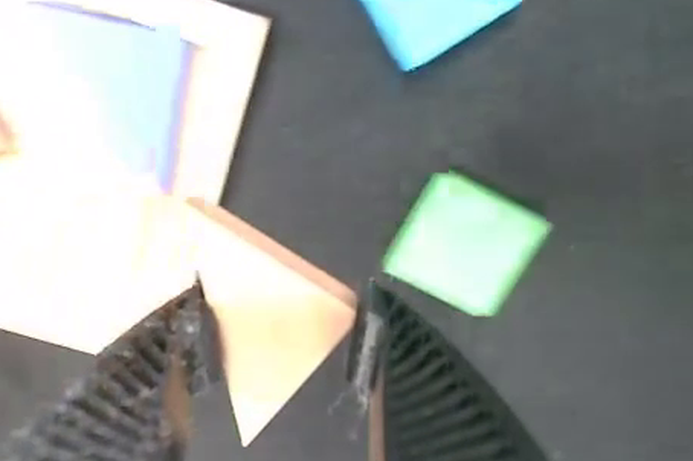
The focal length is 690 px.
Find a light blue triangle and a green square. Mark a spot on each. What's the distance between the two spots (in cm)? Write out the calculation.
Light blue triangle: at (428, 6), depth ≈ 19.1 cm
Green square: at (467, 243), depth ≈ 21.1 cm
Offset in the image plane ≈ 6.8 cm
Depth offset = 21.1 - 19.1 = 2.0 cm
Distance = √(offset in the image plane² + depth offset²) = √(6.8² + 2.0²) = 7.1 cm
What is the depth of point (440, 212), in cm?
20.9
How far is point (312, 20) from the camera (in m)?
0.200
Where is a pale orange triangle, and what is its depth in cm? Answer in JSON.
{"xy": [264, 321], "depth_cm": 12.5}
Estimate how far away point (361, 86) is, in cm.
20.6
